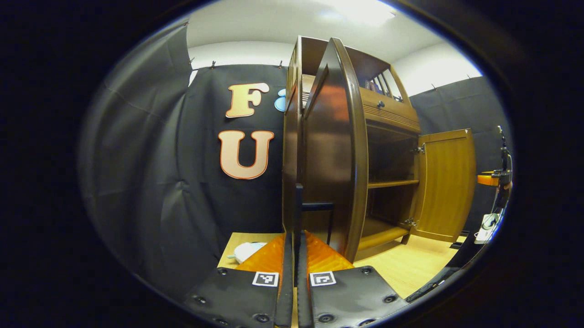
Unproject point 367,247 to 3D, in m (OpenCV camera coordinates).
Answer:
(0.293, 0.357, 0.433)

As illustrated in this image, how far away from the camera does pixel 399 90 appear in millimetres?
524

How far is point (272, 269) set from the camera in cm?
6.9

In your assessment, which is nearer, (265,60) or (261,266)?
(261,266)

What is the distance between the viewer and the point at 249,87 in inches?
31.71

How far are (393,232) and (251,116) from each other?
3.424 ft

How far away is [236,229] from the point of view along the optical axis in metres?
0.822

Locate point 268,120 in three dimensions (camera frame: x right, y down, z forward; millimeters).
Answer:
(-142, -315, 820)

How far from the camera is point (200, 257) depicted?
63.5 centimetres

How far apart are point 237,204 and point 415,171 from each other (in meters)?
0.977

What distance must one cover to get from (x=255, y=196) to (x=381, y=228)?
2.401 feet

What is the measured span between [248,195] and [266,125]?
48.0 centimetres

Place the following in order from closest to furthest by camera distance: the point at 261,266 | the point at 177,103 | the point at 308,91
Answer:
the point at 261,266 → the point at 308,91 → the point at 177,103

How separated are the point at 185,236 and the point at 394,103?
1317 mm

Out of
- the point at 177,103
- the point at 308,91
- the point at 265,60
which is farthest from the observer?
the point at 265,60

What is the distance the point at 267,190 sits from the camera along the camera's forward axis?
2.754 feet

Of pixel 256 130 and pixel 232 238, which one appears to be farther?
pixel 256 130

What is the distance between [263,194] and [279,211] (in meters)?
0.159

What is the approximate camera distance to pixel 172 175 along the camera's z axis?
2.009 feet

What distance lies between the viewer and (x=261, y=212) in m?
0.843

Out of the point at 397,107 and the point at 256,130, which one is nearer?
the point at 397,107

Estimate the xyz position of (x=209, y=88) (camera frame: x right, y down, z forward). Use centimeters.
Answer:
(-58.3, -62.9, 76.7)

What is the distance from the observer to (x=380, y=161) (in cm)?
75.7
